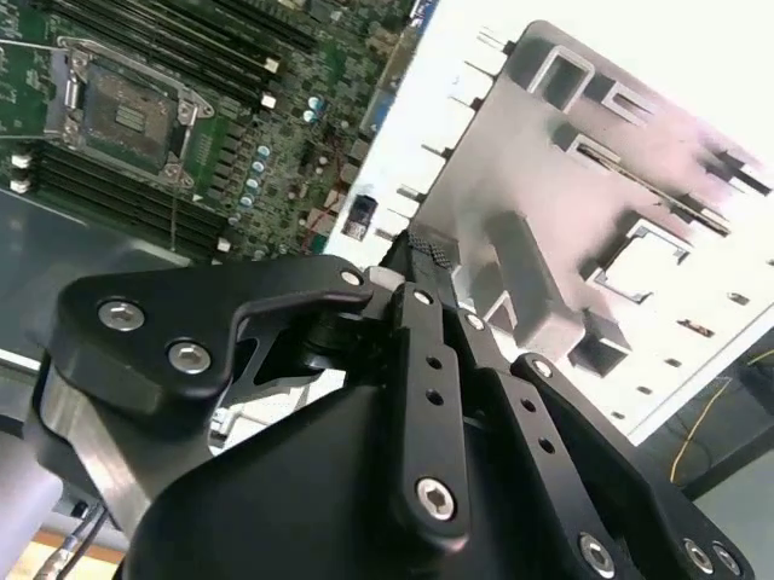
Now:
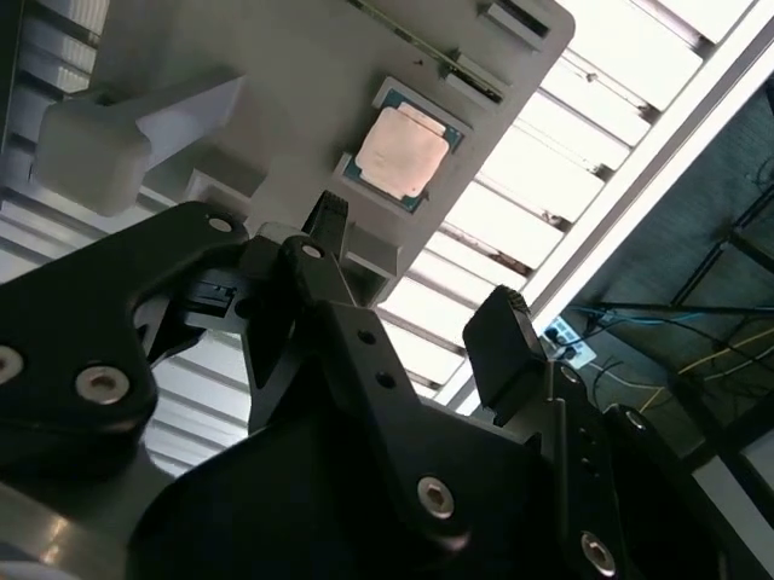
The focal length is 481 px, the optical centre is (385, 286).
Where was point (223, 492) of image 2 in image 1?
on the gripper
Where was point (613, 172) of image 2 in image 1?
out of view
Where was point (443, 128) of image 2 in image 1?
[675, 249]
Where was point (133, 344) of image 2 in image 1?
on the gripper
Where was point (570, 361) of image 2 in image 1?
hidden
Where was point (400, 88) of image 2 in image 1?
[648, 225]
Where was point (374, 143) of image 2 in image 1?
[621, 260]
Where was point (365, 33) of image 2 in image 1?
[623, 187]
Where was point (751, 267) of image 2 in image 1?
out of view
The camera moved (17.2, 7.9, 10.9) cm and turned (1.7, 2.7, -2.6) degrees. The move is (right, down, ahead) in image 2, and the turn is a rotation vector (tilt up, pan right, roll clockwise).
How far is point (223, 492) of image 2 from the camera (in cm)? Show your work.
In image 1: it moves with the camera, so can't triangulate
Depth ≈ 6.0 cm
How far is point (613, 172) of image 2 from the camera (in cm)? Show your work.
In image 1: out of view, so can't triangulate
Depth ≈ 29.3 cm
